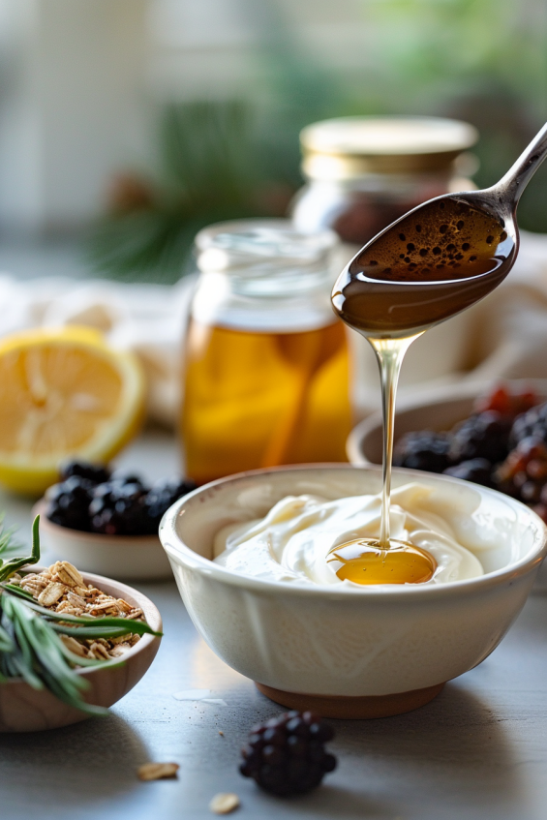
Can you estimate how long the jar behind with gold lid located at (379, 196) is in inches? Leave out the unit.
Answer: 4.8
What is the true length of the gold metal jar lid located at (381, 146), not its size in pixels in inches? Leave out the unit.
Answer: 3.1
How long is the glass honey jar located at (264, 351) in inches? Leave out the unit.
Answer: 3.8
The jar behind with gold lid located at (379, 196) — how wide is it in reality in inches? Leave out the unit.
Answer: 3.2
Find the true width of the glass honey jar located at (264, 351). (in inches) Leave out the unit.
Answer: 2.5
